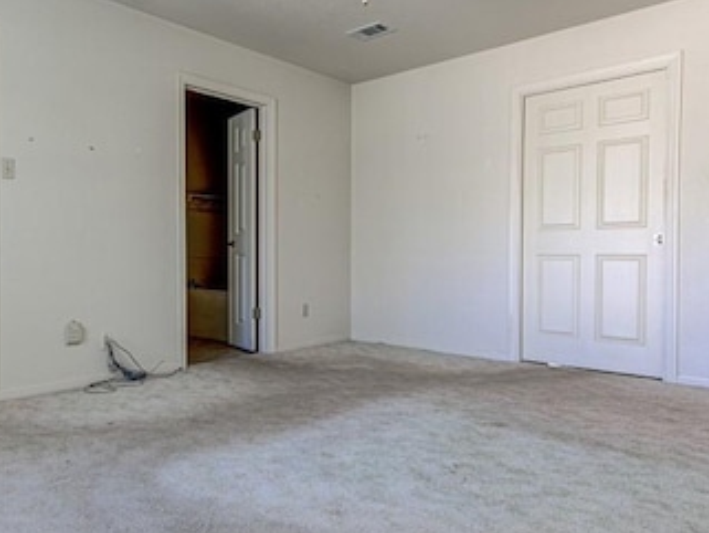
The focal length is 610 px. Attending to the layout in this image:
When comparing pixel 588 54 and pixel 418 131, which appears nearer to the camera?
pixel 588 54

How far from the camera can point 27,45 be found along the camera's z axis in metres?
3.49

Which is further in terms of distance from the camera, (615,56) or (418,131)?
(418,131)

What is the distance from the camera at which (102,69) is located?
390cm

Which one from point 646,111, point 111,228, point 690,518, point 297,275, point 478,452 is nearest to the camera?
point 690,518

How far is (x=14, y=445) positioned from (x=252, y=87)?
3484 mm

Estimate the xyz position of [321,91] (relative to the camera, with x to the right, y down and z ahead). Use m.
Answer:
(-0.35, -1.62, 5.82)

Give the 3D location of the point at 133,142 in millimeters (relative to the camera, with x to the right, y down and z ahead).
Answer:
(-1535, -849, 4090)

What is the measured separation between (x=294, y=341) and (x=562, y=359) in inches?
86.2

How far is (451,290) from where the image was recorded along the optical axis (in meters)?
5.53

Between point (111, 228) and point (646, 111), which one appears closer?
point (111, 228)

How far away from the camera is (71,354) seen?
3.69 metres

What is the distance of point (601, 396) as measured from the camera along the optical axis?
393 centimetres

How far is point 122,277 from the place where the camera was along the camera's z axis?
4012 mm

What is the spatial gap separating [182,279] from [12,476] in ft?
7.86

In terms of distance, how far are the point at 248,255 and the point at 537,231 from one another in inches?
94.1

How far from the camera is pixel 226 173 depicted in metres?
6.27

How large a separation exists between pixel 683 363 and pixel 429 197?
2.32m

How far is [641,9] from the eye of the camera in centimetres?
461

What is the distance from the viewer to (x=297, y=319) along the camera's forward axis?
5.55 m

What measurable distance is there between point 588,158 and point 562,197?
334 millimetres

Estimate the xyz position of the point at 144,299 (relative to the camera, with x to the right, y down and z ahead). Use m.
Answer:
(-1.50, 0.23, 4.16)

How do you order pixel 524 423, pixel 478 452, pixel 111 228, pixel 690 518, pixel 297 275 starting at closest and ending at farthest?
1. pixel 690 518
2. pixel 478 452
3. pixel 524 423
4. pixel 111 228
5. pixel 297 275
